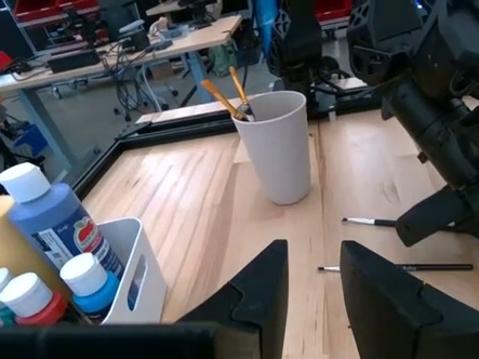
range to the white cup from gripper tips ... 27.0 cm
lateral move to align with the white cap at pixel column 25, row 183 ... 20.8 cm to the left
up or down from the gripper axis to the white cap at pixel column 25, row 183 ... down
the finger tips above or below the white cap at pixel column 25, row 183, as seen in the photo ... below
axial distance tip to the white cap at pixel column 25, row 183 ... 15.6 cm
